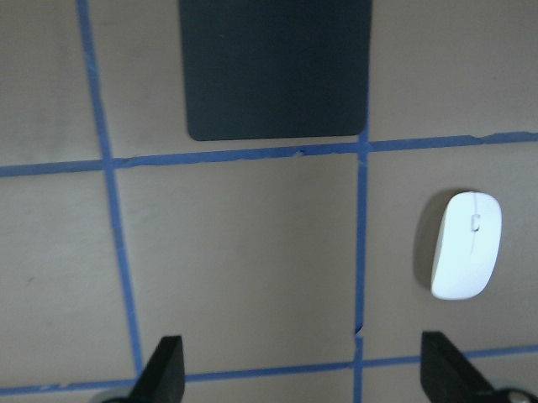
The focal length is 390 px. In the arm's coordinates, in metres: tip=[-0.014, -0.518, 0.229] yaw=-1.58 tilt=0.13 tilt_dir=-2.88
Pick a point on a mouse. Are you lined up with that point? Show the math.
Mouse: pixel (472, 224)
Spot straight below the gripper: (275, 212)
Offset right in the picture ≈ 0.186 m
Offset up in the picture ≈ -0.012 m
Picture right, in the arm's axes = (cos(yaw), sin(yaw)) = (cos(-1.58), sin(-1.58)) = (-0.009, -1.000)
Picture up, in the arm's axes = (-sin(yaw), cos(yaw)) = (1.000, -0.009)
Move = offset right × picture right + offset up × picture up = 0.186 × (-0.009, -1.000) + (-0.012) × (1.000, -0.009) = (-0.014, -0.186) m
Goal = tip + move = (-0.014, -0.518) + (-0.014, -0.186) = (-0.028, -0.704) m
Distance to move = √((-0.014)² + (-0.186)²) = 0.187 m
Lined up (within 0.02 m)? 0.187 ≥ 0.02, so no
